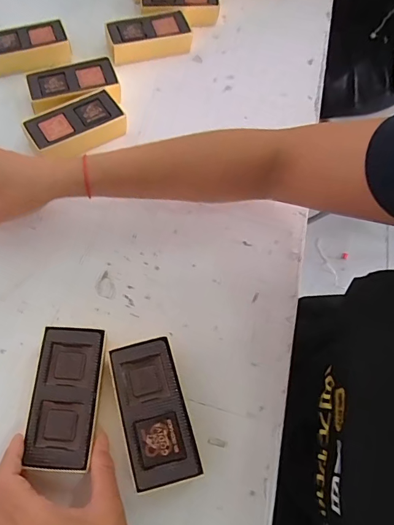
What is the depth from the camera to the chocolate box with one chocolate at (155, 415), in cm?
32.9
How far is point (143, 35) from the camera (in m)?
0.528
